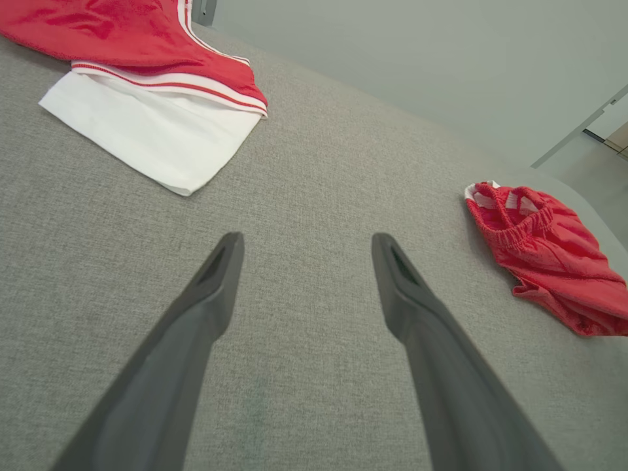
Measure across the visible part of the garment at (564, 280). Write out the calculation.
Real size ≈ 16.6 cm
Edges: (498, 185), (602, 335)
Size in pixels = √((602 − 498)² + (335 − 185)²) = 183 px
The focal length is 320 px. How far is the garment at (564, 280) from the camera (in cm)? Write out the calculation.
Depth = focal length × real size / size in pixels = 320 × 16.6 / 183 = 29.0 cm
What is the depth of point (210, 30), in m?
0.382
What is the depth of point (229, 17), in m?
0.635
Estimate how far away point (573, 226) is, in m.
0.302
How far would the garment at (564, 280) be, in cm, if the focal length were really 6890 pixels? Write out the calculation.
Depth = focal length × real size / size in pixels = 6890 × 16.6 / 183 = 625.0 cm
